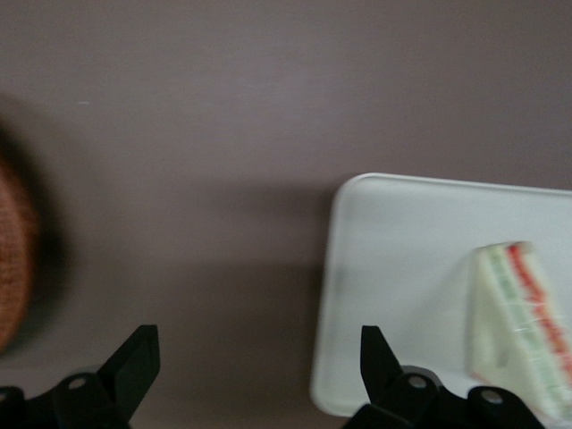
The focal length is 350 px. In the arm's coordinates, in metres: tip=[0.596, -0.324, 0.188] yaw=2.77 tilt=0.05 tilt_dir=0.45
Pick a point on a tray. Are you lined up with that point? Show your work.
Tray: pixel (401, 268)
Spot straight below the gripper: (281, 234)
Gap right in the image ≈ 0.121 m
Gap up in the image ≈ -0.035 m
Image right, in the arm's axes = (cos(yaw), sin(yaw)) = (cos(2.77), sin(2.77)) = (-0.932, 0.363)
Image up, in the arm's axes = (-sin(yaw), cos(yaw)) = (-0.363, -0.932)
Move = gap right · image right + gap up · image up = 0.121 · (-0.932, 0.363) + (-0.035) · (-0.363, -0.932) = (-0.100, 0.077) m
Target = tip + move = (0.596, -0.324) + (-0.100, 0.077) = (0.496, -0.247) m
Distance to move = √((-0.100)² + 0.077²) = 0.126 m
Lined up (within 0.02 m)? 0.126 ≥ 0.02, so no
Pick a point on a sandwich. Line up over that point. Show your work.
Sandwich: pixel (523, 322)
Spot straight below the gripper: (281, 234)
Gap right in the image ≈ 0.207 m
Gap up in the image ≈ -0.062 m
Image right, in the arm's axes = (cos(yaw), sin(yaw)) = (cos(2.77), sin(2.77)) = (-0.932, 0.363)
Image up, in the arm's axes = (-sin(yaw), cos(yaw)) = (-0.363, -0.932)
Move = gap right · image right + gap up · image up = 0.207 · (-0.932, 0.363) + (-0.062) · (-0.363, -0.932) = (-0.170, 0.133) m
Target = tip + move = (0.596, -0.324) + (-0.170, 0.133) = (0.426, -0.191) m
Distance to move = √((-0.170)² + 0.133²) = 0.216 m
Already lined up (within 0.02 m)? 0.216 ≥ 0.02, so no
